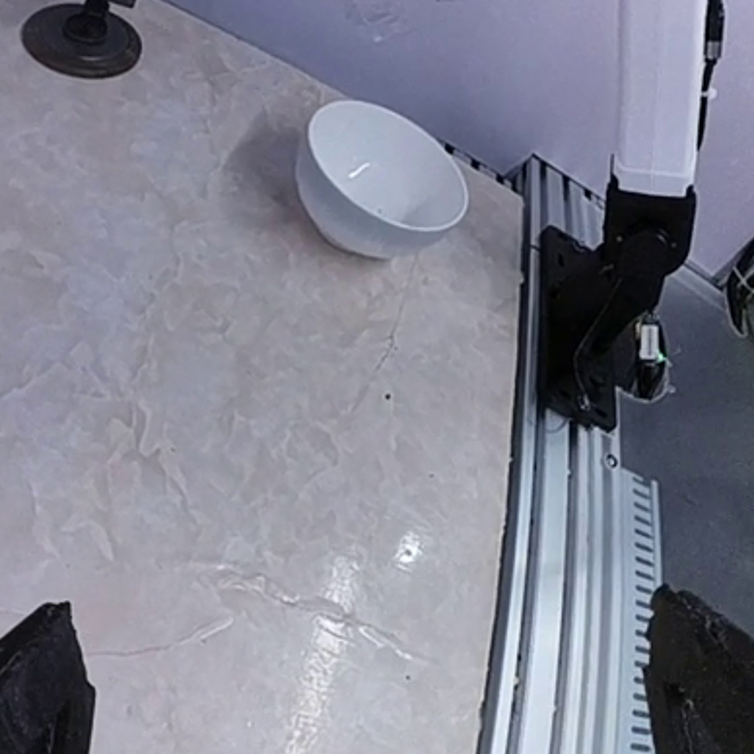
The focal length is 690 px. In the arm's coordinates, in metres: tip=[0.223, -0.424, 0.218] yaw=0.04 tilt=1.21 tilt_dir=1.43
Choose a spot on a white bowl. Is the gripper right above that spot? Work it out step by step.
White bowl: pixel (366, 214)
Where the gripper would land: (140, 730)
Error right in the picture: about 0.076 m
Error up in the picture: about 0.278 m
Picture right, in the arm's axes = (cos(yaw), sin(yaw)) = (cos(0.04), sin(0.04)) = (0.999, 0.040)
Picture up, in the arm's axes = (-sin(yaw), cos(yaw)) = (-0.040, 0.999)
Move = error right * picture right + error up * picture up = 0.076 * (0.999, 0.040) + 0.278 * (-0.040, 0.999) = (0.065, 0.281) m
New position = tip + move = (0.223, -0.424) + (0.065, 0.281) = (0.288, -0.143) m
Distance to move = sqrt(0.065^2 + 0.281^2) = 0.288 m
Lined up (within 0.02 m)? 0.288 >= 0.02, so no
